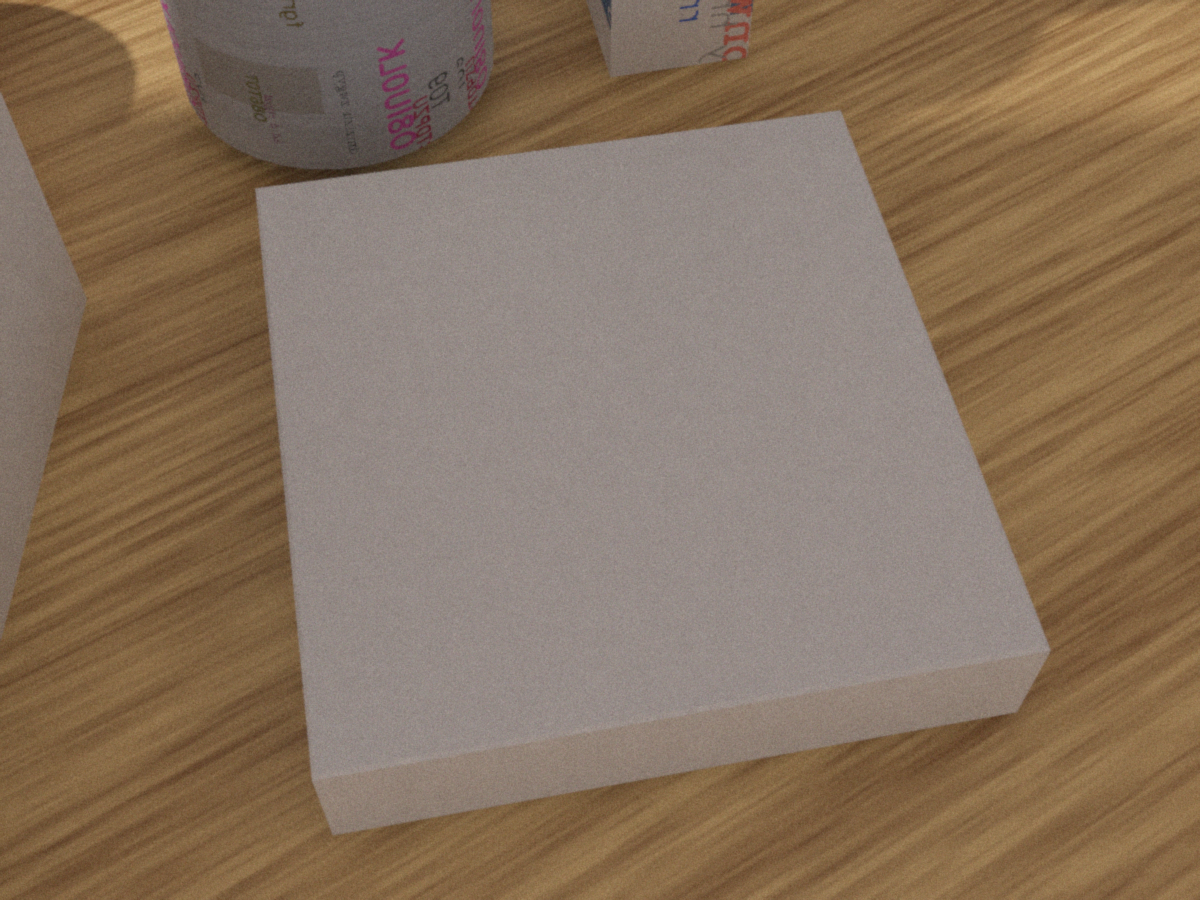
1. Any idea how far the spot at <387, 847> is from the box at <620, 472>? Answer in meters.
around 0.082 m
2. The spot at <1030, 568> is how far from the camera? Answer in meters.
around 0.320 m
3. Can you tell how far the box at <620, 472> is from the camera? Answer in meters.
around 0.299 m
4. Q: distance between the spot at <311, 286> and the spot at <906, 502>? Answer in meters.
around 0.128 m
5. For this image, determine the depth of the spot at <311, 286>. Answer in meters.
around 0.324 m
6. Camera distance of the spot at <906, 502>? Answer in meters.
around 0.296 m
